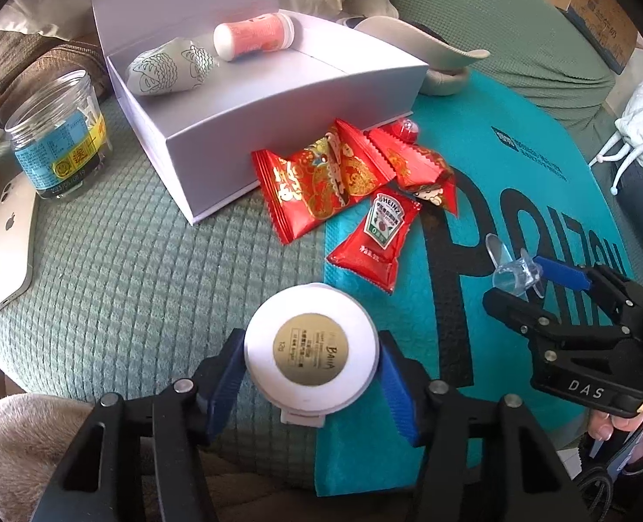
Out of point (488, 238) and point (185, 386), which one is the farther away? Point (488, 238).
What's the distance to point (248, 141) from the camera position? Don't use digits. One hundred twenty-three millimetres.
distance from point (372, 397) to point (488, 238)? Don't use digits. One hundred forty-eight millimetres.
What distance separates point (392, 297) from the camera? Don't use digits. One hundred thirty-nine millimetres.
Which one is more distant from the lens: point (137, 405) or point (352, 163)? Point (352, 163).
